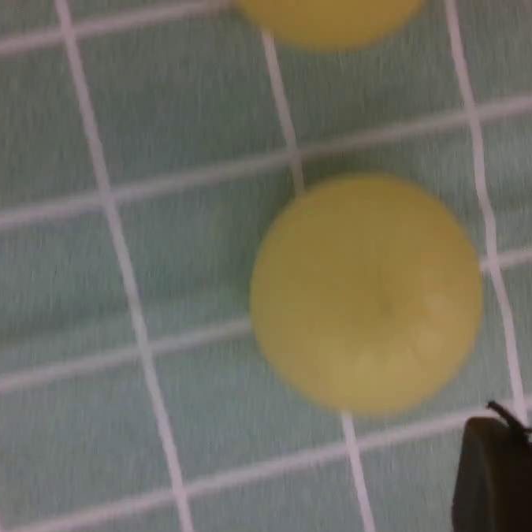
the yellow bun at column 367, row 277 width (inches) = 2.1
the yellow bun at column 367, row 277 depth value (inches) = 6.0
